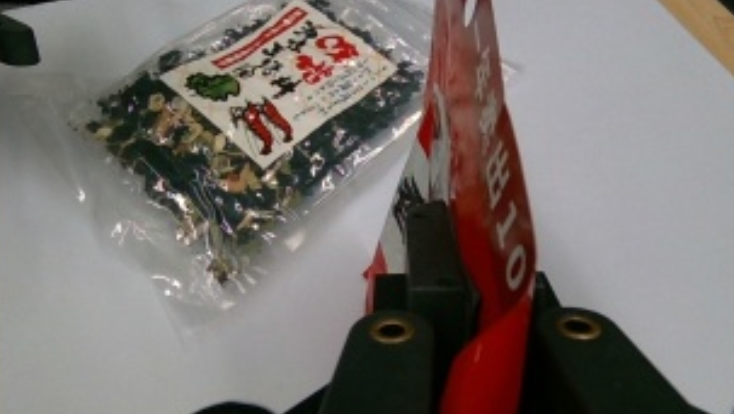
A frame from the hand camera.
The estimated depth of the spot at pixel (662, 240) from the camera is thirty centimetres.
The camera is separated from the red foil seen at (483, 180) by nine centimetres.
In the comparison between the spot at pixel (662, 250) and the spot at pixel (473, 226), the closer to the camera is the spot at pixel (473, 226).
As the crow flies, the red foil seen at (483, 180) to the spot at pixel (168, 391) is twenty-four centimetres.
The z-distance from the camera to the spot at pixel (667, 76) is thirty-seven centimetres.
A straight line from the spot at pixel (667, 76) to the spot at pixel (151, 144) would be thirty-six centimetres long.
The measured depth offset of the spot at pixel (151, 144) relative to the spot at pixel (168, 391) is five centimetres.
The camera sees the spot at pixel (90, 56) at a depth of thirty-nine centimetres.
